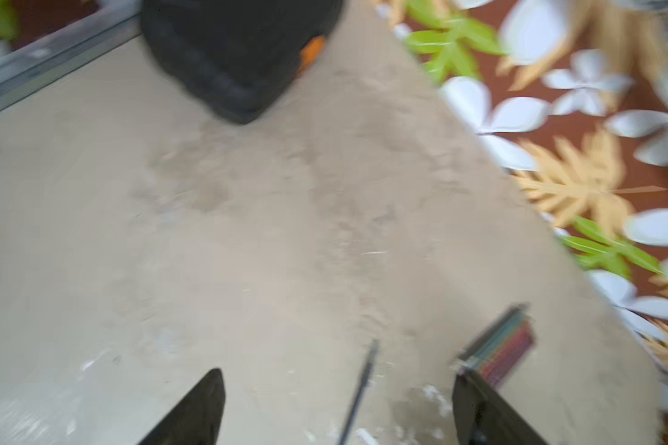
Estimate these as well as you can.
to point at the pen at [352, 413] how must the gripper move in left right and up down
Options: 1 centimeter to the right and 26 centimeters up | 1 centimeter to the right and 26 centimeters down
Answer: 1 centimeter to the right and 26 centimeters down
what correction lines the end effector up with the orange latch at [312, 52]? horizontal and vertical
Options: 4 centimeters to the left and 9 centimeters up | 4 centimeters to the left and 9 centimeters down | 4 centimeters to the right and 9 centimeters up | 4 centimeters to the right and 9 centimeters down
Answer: 4 centimeters to the left and 9 centimeters up
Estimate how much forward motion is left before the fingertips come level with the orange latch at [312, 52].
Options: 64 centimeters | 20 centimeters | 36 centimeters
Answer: 36 centimeters
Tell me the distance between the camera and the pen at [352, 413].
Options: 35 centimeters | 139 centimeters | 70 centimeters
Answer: 35 centimeters
